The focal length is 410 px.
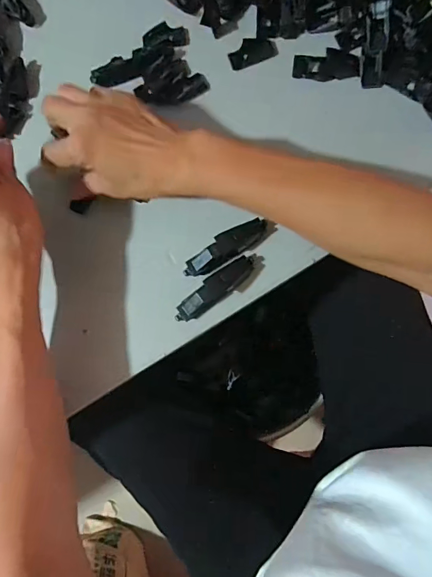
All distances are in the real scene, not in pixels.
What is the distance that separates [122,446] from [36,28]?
18.63 inches

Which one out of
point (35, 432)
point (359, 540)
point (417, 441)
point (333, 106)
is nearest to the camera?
point (359, 540)

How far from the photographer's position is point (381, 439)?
0.454m

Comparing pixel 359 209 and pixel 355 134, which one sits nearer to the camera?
pixel 359 209

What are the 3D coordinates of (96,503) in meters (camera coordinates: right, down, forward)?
(-0.269, 0.481, 0.920)

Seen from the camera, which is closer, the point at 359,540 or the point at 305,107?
the point at 359,540

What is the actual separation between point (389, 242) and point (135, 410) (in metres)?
0.375

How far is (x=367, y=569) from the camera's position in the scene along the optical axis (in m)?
0.243

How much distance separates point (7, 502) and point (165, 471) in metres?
0.260

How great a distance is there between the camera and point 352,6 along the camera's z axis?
37.5 cm

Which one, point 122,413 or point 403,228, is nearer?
point 403,228

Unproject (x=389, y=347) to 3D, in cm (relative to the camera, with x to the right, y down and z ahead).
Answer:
(19.3, 6.5, 45.7)

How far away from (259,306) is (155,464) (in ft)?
0.798

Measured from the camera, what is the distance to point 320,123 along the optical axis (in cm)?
50.5

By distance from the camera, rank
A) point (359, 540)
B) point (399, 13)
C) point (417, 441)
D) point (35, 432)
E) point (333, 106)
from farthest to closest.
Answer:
point (333, 106)
point (417, 441)
point (399, 13)
point (35, 432)
point (359, 540)

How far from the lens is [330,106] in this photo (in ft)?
1.611

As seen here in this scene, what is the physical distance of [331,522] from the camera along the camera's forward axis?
28.2 centimetres

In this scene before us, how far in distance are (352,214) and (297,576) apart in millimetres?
237

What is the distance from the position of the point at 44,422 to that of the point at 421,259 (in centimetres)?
29.2

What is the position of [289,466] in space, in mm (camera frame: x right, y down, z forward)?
(92, 221, 510)

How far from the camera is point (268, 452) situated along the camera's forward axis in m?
0.527

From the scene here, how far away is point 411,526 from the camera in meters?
0.248

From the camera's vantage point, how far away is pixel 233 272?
352mm
